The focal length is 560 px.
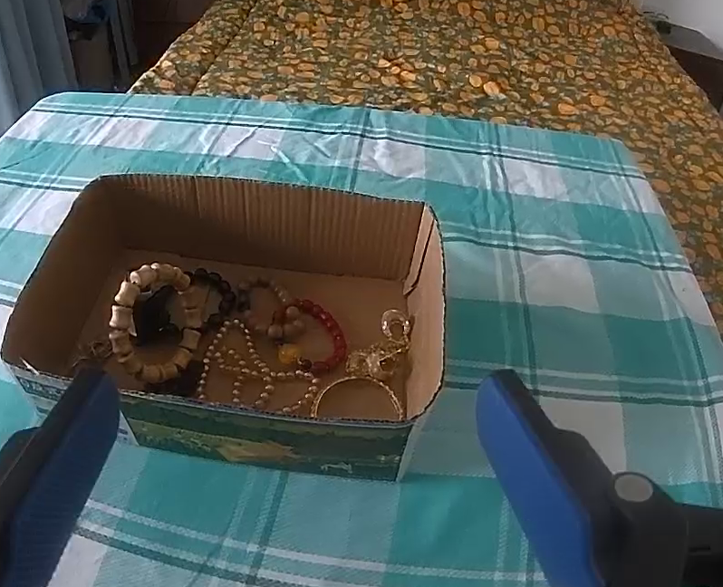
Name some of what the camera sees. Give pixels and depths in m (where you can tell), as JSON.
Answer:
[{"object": "pearl necklace", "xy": [247, 364]}, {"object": "beige wooden bead bracelet", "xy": [134, 328]}, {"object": "red bead bracelet", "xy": [320, 328]}, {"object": "black bead bracelet", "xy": [207, 287]}, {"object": "open cardboard box", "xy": [252, 206], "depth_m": 0.453}, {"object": "gold ornament", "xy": [388, 346], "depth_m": 0.449}]

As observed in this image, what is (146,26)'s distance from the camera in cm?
211.2

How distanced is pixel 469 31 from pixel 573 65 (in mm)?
376

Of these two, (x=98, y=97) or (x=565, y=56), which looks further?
(x=565, y=56)

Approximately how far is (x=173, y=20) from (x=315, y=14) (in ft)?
2.623

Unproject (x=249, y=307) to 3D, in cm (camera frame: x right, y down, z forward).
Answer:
(-9.3, 1.2, 46.0)

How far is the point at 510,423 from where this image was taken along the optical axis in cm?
11.6

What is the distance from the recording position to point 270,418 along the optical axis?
1.035 feet

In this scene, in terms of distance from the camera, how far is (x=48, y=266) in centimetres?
38.1

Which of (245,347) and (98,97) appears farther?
(98,97)

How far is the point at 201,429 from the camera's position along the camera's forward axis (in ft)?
1.105

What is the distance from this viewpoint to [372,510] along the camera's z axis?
14.19 inches

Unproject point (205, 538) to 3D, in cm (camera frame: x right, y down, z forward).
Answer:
(-9.7, 16.5, 33.4)

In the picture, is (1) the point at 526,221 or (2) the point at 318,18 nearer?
(1) the point at 526,221

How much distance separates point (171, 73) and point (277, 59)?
31.8cm

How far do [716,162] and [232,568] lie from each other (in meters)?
1.470

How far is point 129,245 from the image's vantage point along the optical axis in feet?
1.622

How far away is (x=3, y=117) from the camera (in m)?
1.537
